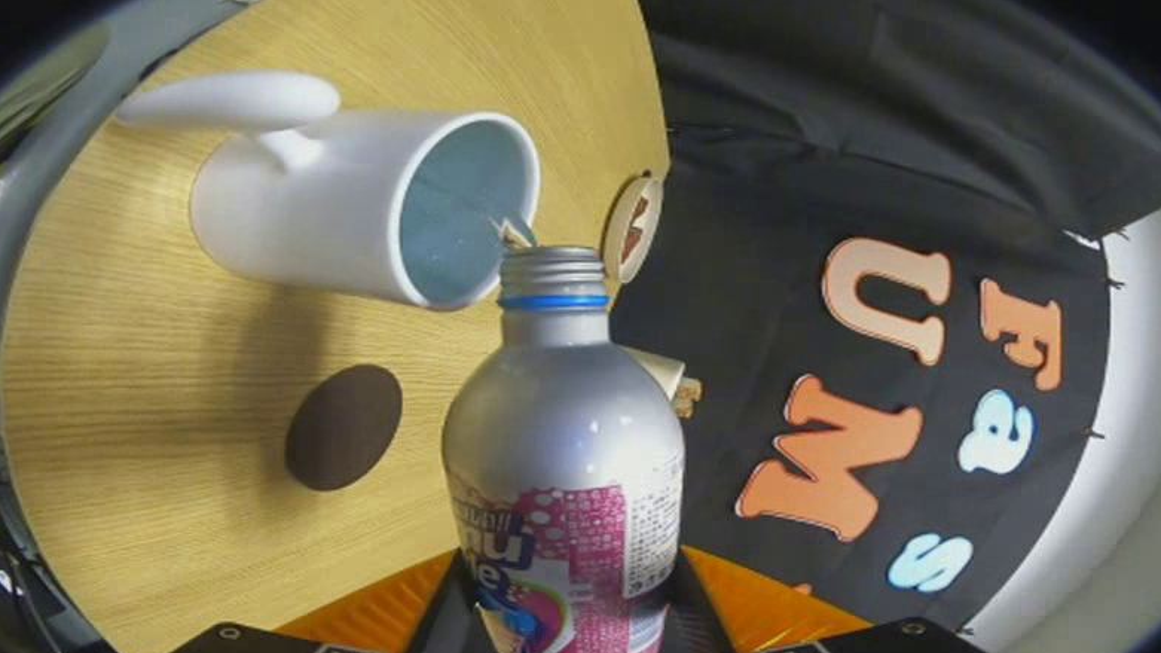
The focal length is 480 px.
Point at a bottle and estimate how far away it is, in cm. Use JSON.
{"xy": [564, 485], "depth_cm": 10.7}
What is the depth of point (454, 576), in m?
0.129
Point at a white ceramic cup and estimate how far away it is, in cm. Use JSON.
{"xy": [367, 206], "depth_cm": 11.5}
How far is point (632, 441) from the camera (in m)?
0.112
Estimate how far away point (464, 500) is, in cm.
11.9
